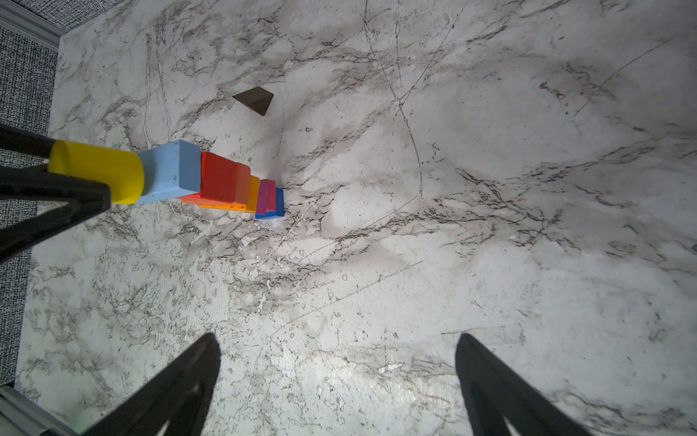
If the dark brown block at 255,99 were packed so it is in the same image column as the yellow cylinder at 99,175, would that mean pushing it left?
yes

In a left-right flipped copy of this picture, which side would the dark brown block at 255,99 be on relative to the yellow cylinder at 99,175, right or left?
left

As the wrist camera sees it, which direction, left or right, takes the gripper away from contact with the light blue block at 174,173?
right

